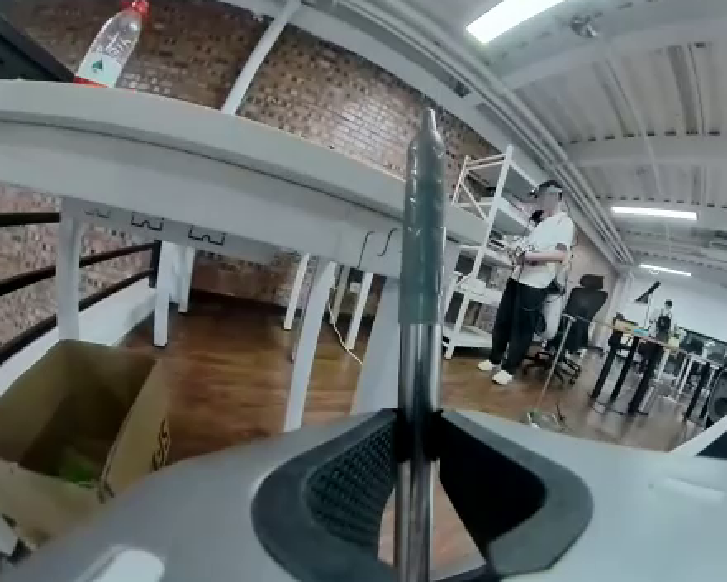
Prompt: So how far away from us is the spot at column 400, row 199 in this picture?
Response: 19cm

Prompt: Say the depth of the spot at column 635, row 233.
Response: 300cm

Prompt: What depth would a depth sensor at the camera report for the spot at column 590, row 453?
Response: 5cm

